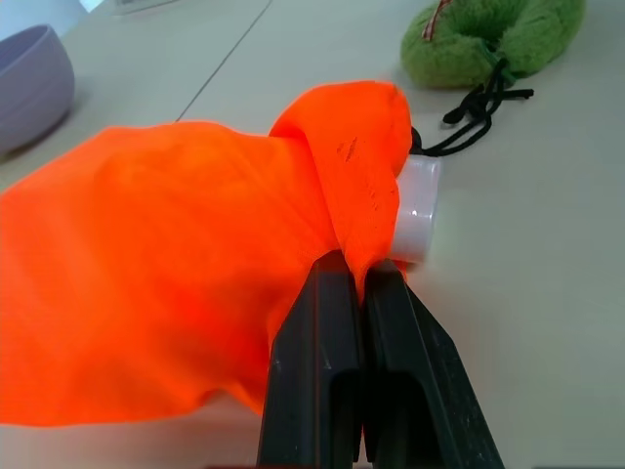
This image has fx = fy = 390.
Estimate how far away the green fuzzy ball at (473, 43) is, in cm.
17.0
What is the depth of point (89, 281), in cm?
11.0
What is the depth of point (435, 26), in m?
0.183
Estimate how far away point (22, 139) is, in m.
0.304
